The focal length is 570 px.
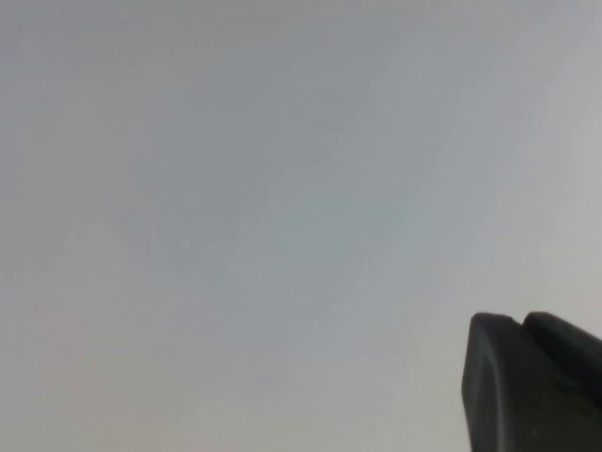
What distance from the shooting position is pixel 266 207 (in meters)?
0.314

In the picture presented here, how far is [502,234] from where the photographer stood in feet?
1.070

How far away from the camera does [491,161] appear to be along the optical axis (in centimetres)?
31.5

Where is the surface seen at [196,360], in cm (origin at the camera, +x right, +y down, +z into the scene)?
(-5.8, 7.4, 33.7)

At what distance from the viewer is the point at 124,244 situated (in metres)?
0.315

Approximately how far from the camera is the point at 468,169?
31.5cm

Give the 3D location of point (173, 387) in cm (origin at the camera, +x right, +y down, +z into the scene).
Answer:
(-7.2, 9.2, 34.1)

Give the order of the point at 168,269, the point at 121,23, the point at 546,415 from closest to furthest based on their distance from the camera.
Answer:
the point at 546,415, the point at 121,23, the point at 168,269

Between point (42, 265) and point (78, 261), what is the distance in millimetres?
19

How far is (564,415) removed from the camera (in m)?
0.075

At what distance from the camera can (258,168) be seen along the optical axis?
308 mm

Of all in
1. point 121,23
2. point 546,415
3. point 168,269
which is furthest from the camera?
point 168,269

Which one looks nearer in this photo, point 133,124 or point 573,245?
point 133,124

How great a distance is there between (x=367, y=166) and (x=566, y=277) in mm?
136

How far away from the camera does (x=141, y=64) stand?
291 millimetres

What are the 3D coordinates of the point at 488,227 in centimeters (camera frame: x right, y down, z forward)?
(11.0, -0.4, 32.5)

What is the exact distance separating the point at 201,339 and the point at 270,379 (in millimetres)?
48

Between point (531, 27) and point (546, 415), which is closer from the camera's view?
point (546, 415)

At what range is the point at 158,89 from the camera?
29.5cm

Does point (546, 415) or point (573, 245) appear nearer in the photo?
point (546, 415)

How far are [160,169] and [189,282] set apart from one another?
0.065 metres

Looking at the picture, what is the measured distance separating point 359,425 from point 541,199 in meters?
0.172
